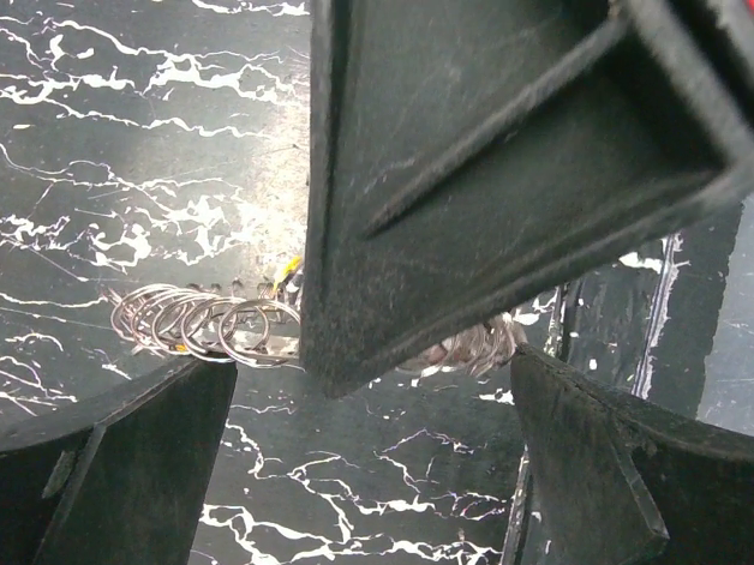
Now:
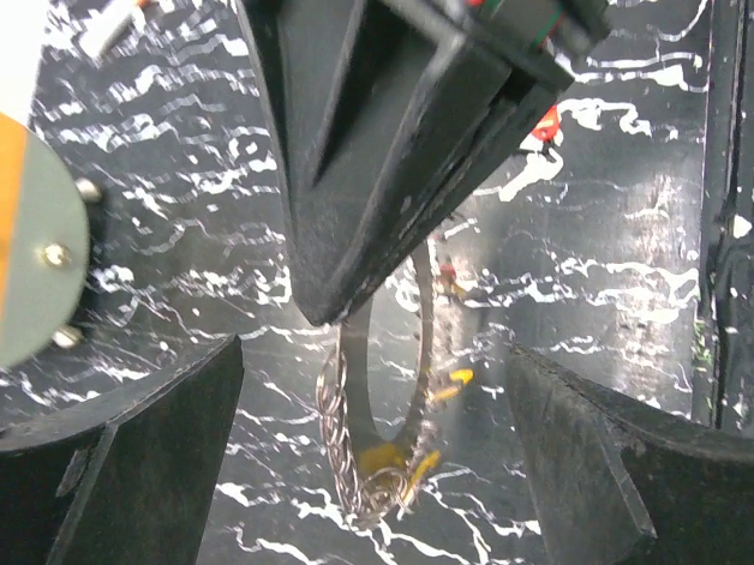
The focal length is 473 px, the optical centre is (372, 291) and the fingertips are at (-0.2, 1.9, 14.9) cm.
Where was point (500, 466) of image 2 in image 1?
[369, 452]
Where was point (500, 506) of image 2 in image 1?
[366, 489]
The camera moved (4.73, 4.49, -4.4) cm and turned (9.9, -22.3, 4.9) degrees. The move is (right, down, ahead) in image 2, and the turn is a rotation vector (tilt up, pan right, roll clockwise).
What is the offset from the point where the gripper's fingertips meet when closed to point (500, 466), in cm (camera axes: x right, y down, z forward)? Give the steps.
Same point in image 1: (369, 452)
Lens distortion: small
With the camera's turn undone = (369, 452) rotated by (-9.9, 22.3, -4.9) degrees = (592, 561)
Shift in y = 561 − 466 = 95 px
Pixels from centre = 561 − 291 = 270 px
Depth = (focal length × move down − pixels from centre × move ahead) ÷ shift = (473 × 4.49 − 270 × (-4.4)) ÷ 95 = (2123.77 − (-1188)) ÷ 95 = 3311.77 ÷ 95 = 34.9 cm
Right of the camera = (x − centre x) × depth ÷ focal length = (500 − 372) × 34.9 ÷ 473 = 9.4 cm
Down from the camera = (y − centre y) × depth ÷ focal length = (466 − 291) × 34.9 ÷ 473 = 12.9 cm
Offset = (right, down, depth) − fingertips = (9.4, 12.9, 34.9) − (-0.2, 1.9, 14.9) = (9.6, 11.0, 20.0) cm
Is that point where the fingertips would close? no
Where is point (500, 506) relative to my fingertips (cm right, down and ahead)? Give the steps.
Same point in image 1: (366, 489)
Lens distortion: small
With the camera's turn undone = (366, 489) rotated by (-9.9, 22.3, -4.9) degrees = (594, 609)
Shift in y = 609 − 506 = 103 px
Pixels from centre = 609 − 291 = 318 px
Depth = (focal length × move down − pixels from centre × move ahead) ÷ shift = (473 × 4.49 − 318 × (-4.4)) ÷ 103 = (2123.77 − (-1399.2)) ÷ 103 = 3522.97 ÷ 103 = 34.2 cm
Right of the camera ≈ 9.3 cm
Down from the camera ≈ 15.8 cm
Offset = (right, down, depth) − fingertips = (9.3, 15.8, 34.2) − (-0.2, 1.9, 14.9) = (9.5, 13.9, 19.3) cm
Is that point where the fingertips would close? no
